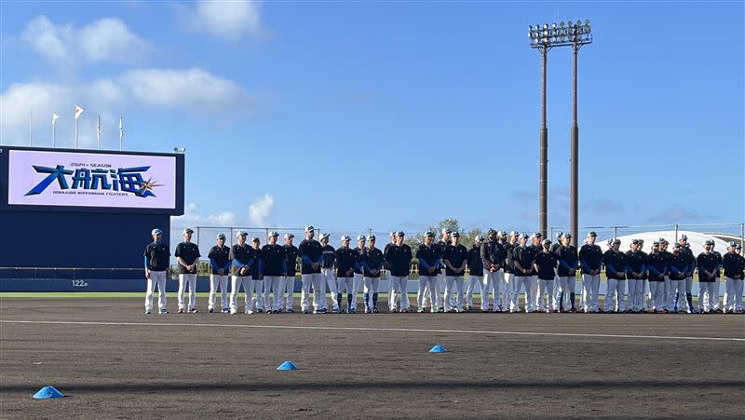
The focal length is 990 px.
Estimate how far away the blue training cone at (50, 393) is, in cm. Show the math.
Endpoints: (32, 396), (63, 394)
Real span ≈ 31.7 cm
Span in the image = √((63 - 32)² + (396 - 394)²) = 31 px
Distance = focal length × real span / span in the image = 990 × 31.7 / 31 = 1012.4 cm
